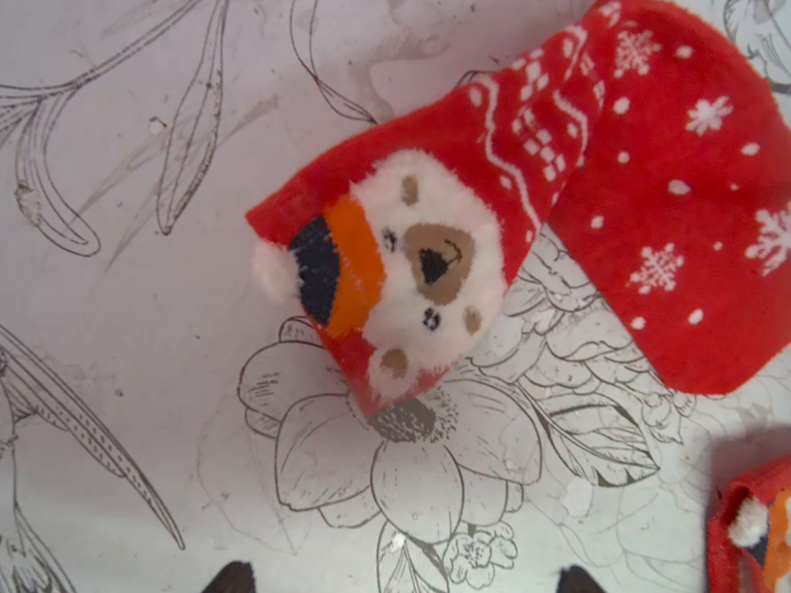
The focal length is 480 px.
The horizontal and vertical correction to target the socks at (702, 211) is 3.8 inches right and 1.8 inches up.
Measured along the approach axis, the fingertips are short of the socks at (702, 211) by 3.6 inches.
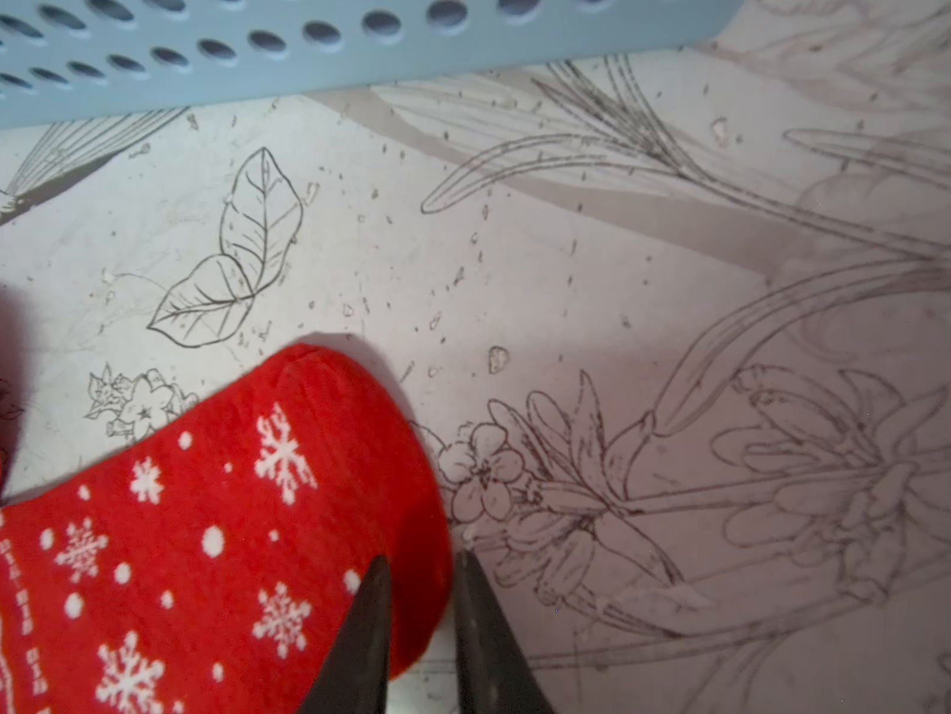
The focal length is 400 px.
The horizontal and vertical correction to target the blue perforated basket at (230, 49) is 2.0 inches left and 4.2 inches up.
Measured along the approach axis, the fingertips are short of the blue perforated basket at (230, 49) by 2.5 inches.
